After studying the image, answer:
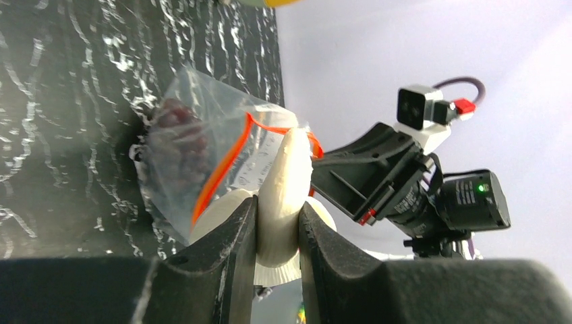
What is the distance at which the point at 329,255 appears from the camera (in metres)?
0.075

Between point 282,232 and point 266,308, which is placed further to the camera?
point 266,308

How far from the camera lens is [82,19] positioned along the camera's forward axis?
314mm

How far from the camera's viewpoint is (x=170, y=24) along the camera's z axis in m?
0.437

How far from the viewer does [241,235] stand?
0.096 meters

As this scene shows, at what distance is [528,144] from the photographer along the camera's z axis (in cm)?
66.0

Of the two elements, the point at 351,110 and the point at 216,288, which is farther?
the point at 351,110

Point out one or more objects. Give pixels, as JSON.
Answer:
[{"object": "bag", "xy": [189, 149]}]

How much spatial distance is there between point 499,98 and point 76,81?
2.673 feet

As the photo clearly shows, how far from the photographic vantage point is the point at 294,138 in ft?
0.447

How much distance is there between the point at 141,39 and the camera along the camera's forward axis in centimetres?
38.7

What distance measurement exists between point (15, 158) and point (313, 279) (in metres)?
0.306

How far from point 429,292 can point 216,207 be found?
13.4 cm

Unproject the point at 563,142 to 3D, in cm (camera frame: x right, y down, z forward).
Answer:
(62.2, -5.0, 63.3)

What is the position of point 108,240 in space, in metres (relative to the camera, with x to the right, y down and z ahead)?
(-0.199, 0.087, 0.333)

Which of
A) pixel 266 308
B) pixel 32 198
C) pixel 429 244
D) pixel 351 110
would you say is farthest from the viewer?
pixel 351 110

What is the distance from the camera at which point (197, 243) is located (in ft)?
0.281
